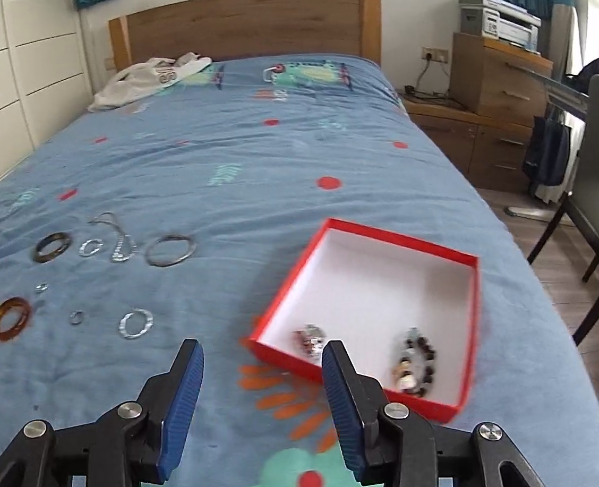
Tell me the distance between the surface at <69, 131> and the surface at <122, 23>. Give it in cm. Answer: Approx. 95.0cm.
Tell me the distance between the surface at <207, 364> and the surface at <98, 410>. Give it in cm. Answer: Approx. 12.5cm.
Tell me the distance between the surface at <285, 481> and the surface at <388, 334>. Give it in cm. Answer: Approx. 18.1cm.
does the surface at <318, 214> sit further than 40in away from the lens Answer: No.
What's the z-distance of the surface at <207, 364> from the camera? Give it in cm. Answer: Approx. 29.5cm.
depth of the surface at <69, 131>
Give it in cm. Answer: Approx. 103.6cm.
